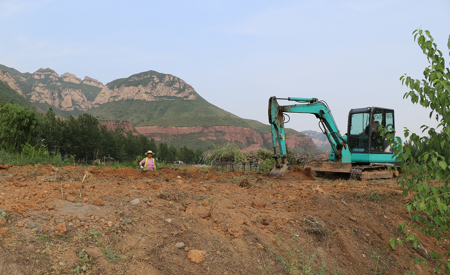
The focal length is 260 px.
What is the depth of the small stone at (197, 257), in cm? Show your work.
Endpoints: (187, 254), (204, 254)
True span ≈ 22.2 cm
Apparent span = 204 - 187 = 17 px
Distance = focal length · true span / apparent span = 260 · 22.2 / 17 = 339.5 cm
